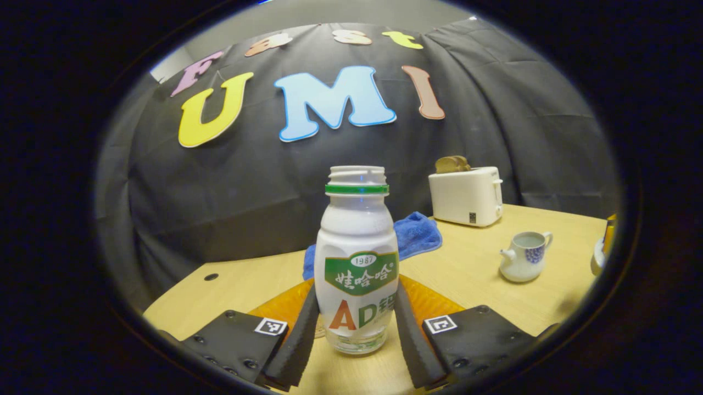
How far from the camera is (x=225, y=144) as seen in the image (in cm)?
42.9

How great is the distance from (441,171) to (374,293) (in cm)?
51.8

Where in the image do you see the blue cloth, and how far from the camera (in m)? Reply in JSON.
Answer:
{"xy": [414, 237], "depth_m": 0.403}

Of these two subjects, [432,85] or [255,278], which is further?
[432,85]

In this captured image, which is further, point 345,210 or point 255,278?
point 255,278

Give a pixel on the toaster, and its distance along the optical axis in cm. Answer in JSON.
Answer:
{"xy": [467, 188], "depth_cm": 40.7}

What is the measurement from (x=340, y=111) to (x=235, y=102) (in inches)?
15.07

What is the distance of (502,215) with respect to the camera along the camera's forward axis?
0.43 meters

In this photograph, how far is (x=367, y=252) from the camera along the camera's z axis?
0.09 metres

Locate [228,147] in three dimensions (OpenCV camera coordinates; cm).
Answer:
(-40.6, -19.3, 43.4)

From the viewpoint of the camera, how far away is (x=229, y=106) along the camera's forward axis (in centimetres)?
40.6

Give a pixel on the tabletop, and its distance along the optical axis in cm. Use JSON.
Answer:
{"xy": [477, 269], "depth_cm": 23.7}

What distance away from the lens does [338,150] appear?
1.653 feet

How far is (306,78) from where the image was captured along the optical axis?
44.6 cm

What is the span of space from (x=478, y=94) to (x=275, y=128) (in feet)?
2.94

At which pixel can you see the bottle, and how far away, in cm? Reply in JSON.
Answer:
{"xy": [358, 258], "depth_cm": 8.8}

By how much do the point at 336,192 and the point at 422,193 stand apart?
1.810 feet

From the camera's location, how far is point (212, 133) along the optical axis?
0.41m

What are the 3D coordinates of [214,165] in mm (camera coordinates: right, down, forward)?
(-461, -132, 432)

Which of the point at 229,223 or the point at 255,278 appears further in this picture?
the point at 229,223

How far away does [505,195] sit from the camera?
598mm
